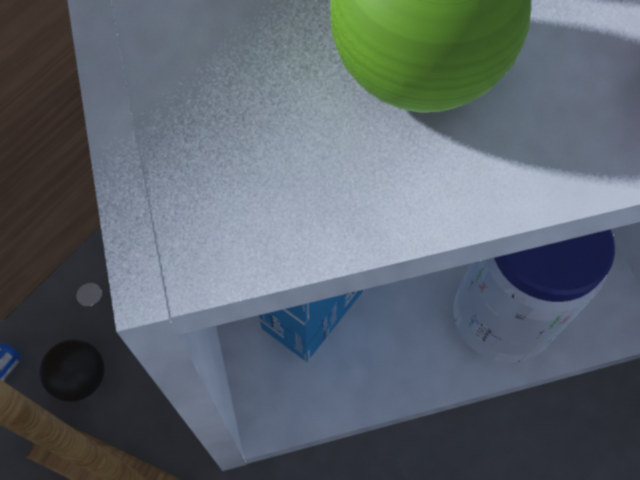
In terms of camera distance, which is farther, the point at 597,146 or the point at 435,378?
the point at 435,378

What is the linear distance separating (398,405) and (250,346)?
4.41 inches

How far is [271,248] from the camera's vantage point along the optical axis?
0.24m

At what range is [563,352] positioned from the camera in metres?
0.51

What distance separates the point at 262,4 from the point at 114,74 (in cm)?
6.5

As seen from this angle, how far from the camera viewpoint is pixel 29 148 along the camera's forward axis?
80.7cm

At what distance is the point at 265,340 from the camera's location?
1.693ft

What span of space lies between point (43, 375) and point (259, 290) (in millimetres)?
310

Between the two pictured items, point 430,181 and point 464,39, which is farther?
point 430,181

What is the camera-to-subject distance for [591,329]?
52.2 cm

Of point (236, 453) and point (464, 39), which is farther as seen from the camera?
point (236, 453)

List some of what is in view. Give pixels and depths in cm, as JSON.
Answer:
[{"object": "ball", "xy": [72, 370], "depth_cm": 48.1}]

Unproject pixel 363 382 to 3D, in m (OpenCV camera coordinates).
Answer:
(0.030, 0.100, 0.503)

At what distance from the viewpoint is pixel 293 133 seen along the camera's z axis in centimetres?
26.1

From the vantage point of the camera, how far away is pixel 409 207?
0.25 meters

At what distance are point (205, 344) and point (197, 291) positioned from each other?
139 millimetres

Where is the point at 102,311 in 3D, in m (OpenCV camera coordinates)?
(-0.164, 0.054, 0.543)

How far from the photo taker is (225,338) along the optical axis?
517mm
